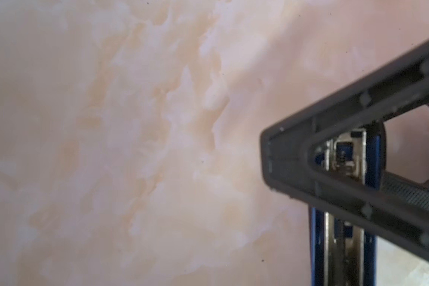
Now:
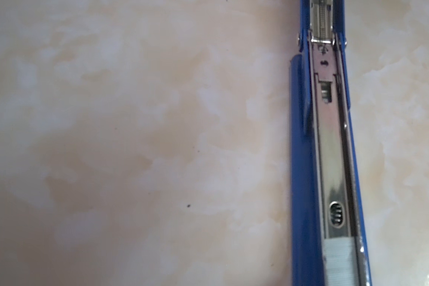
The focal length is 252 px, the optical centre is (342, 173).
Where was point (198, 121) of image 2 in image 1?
out of view
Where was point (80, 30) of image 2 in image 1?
out of view
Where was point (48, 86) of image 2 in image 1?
out of view
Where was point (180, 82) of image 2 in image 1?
out of view
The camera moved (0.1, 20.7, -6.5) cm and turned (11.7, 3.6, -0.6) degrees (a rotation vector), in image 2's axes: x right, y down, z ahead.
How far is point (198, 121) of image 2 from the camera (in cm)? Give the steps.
In image 1: out of view, so can't triangulate
Estimated depth ~ 13.1 cm
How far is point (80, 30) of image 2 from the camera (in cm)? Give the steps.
In image 1: out of view, so can't triangulate
Estimated depth ~ 13.4 cm
